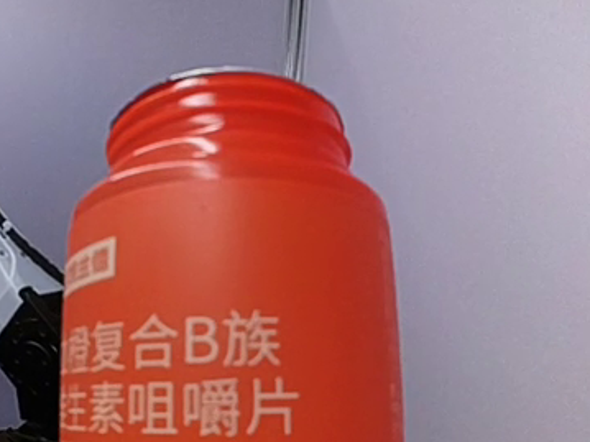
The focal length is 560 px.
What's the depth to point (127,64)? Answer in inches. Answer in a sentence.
I'd say 33.7 inches.
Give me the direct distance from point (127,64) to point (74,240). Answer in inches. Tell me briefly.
About 33.7 inches, straight-line.
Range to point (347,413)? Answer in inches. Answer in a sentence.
Its depth is about 2.5 inches.
